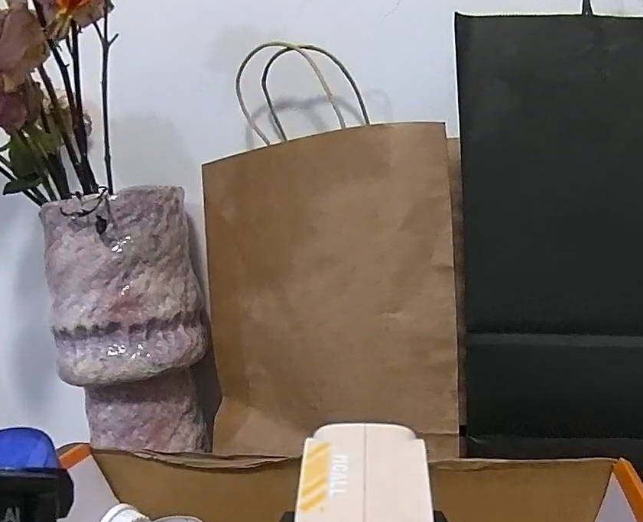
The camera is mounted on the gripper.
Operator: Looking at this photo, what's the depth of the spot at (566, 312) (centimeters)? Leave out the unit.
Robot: 30.5
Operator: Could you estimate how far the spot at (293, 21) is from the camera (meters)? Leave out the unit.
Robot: 0.467
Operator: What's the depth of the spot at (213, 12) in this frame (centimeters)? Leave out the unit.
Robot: 49.1
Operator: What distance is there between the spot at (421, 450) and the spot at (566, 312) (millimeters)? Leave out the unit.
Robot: 212
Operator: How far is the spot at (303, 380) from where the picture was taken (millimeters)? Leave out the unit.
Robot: 405
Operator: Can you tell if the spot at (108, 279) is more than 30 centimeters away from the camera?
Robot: yes
